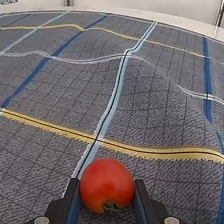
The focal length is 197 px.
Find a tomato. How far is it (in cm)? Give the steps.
Location: (106, 184)
Edge pixels: (79, 185), (134, 185)
Size in pixels = 134 - 79 = 55 px
Physical size ≈ 3.1 cm
Depth = focal length × physical size / size in pixels = 197 × 3.1 / 55 = 11.1 cm
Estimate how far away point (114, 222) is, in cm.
11.5
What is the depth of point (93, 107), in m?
0.180
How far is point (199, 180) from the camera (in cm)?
11.1
